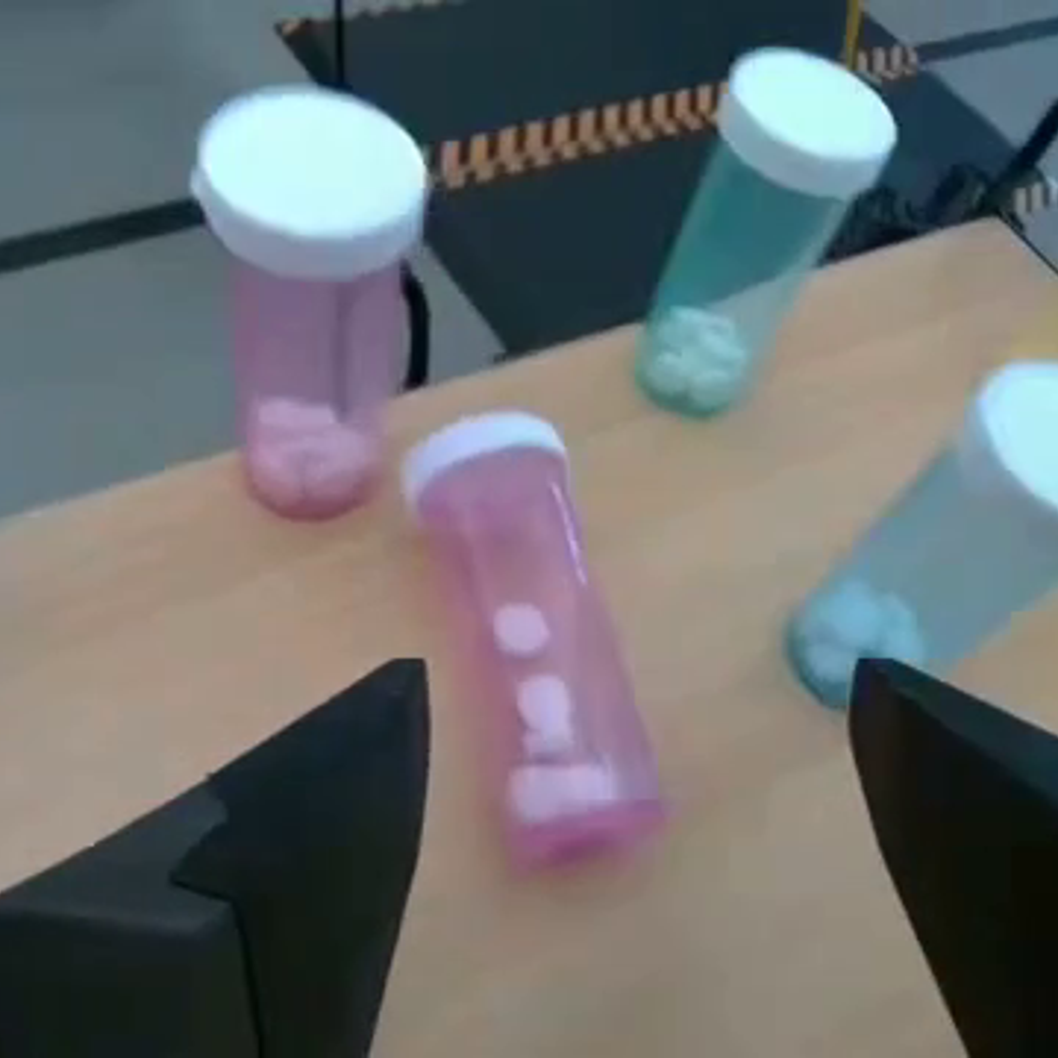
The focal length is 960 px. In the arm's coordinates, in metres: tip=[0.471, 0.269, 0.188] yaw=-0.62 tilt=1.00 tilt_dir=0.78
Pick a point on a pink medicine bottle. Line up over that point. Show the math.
Pink medicine bottle: at (486, 471)
Where the gripper would land: (566, 799)
Offset right in the image ≈ -0.014 m
Offset up in the image ≈ 0.051 m
Image right, in the arm's axes = (cos(yaw), sin(yaw)) = (cos(-0.62), sin(-0.62)) = (0.814, -0.581)
Image up, in the arm's axes = (-sin(yaw), cos(yaw)) = (0.581, 0.814)
Move = offset right × image right + offset up × image up = -0.014 × (0.814, -0.581) + 0.051 × (0.581, 0.814) = (0.018, 0.050) m
Goal = tip + move = (0.471, 0.269) + (0.018, 0.050) = (0.489, 0.319) m
Distance to move = √(0.018² + 0.050²) = 0.053 m
Lined up before moving (within 0.02 m)? 0.053 ≥ 0.02, so no
